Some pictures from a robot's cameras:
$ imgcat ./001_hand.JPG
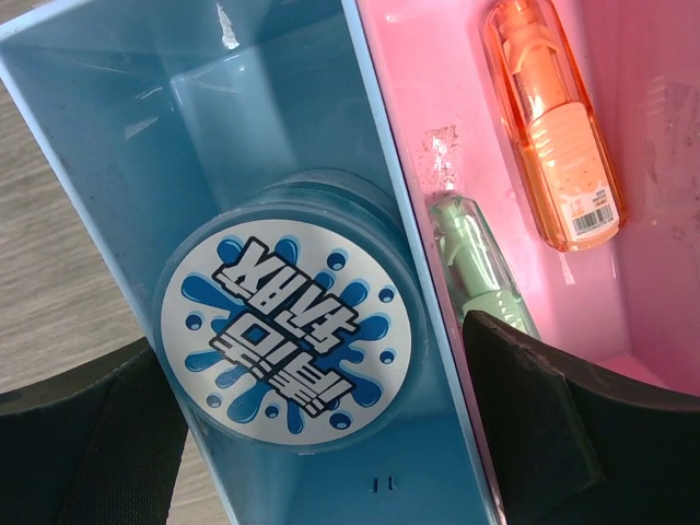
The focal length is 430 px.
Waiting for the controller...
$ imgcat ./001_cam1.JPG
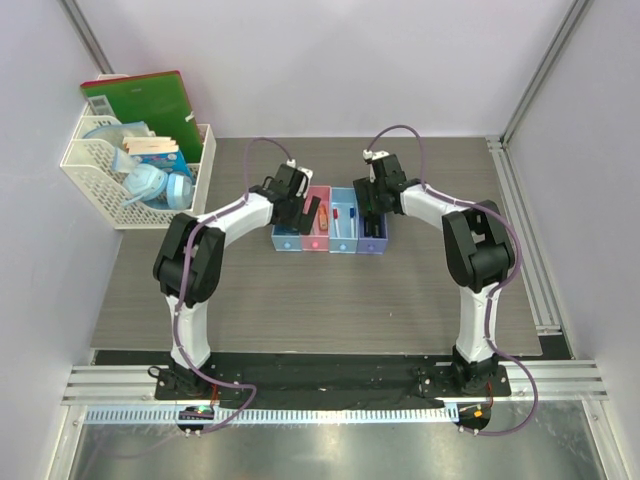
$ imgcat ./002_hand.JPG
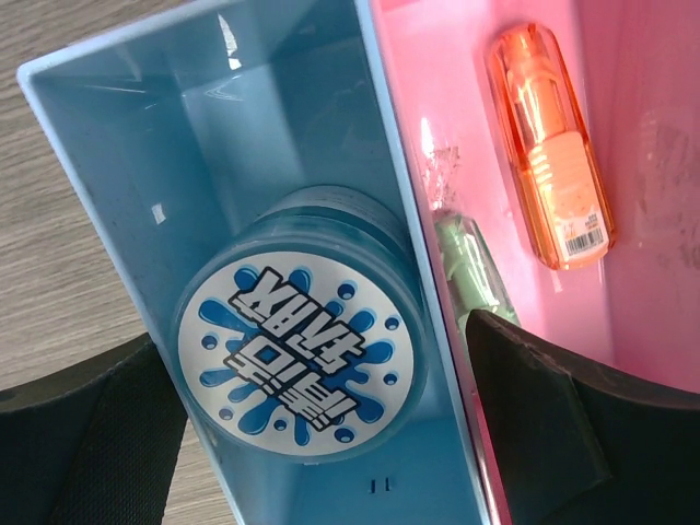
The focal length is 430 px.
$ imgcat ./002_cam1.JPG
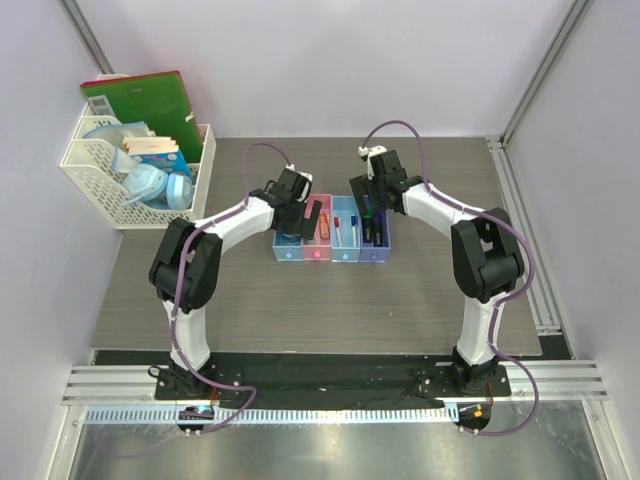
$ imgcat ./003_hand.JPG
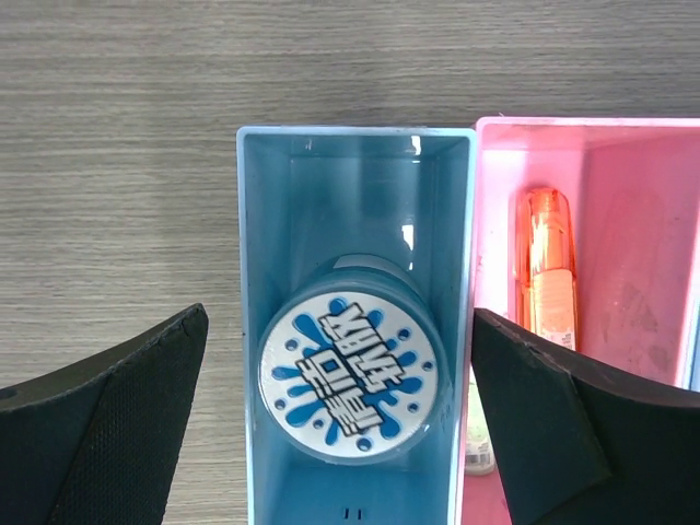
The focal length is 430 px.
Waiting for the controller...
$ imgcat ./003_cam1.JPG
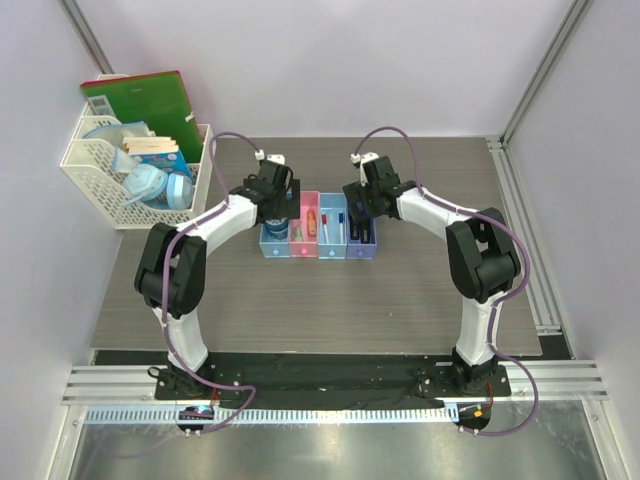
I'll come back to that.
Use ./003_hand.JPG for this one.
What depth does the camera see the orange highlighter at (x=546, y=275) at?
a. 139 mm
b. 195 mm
b
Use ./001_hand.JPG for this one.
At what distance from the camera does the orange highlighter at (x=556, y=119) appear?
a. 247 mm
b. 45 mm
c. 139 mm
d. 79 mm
c
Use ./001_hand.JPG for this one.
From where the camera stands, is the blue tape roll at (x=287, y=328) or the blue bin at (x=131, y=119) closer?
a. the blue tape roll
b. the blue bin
a
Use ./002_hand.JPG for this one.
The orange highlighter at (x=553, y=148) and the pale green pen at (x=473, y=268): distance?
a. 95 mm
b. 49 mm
b
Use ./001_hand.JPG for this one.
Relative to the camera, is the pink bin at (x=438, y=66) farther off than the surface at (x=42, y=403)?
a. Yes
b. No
a
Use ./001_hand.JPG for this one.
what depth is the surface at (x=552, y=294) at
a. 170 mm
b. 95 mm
a
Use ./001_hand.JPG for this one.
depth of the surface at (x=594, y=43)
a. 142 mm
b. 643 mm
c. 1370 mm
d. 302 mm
a
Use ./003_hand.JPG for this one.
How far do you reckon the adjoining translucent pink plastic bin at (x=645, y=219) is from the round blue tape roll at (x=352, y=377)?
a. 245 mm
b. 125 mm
b
